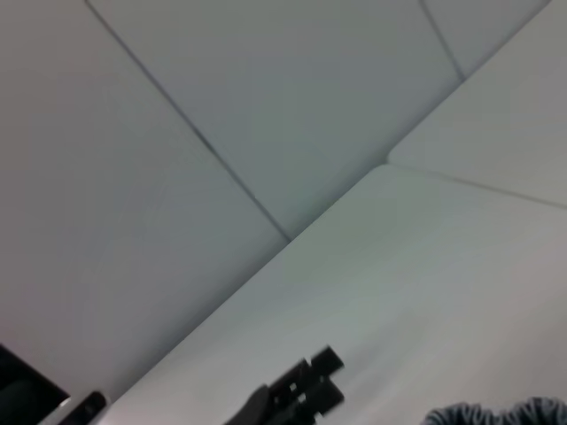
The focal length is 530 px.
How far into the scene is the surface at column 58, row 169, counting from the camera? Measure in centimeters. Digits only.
68.7
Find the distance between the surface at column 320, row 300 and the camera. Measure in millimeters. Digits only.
666
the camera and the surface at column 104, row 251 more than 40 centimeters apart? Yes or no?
Yes
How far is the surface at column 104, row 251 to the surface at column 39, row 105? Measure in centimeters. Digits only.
20.6
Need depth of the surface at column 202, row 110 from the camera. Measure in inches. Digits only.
29.1
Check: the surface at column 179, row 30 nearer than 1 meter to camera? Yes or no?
Yes
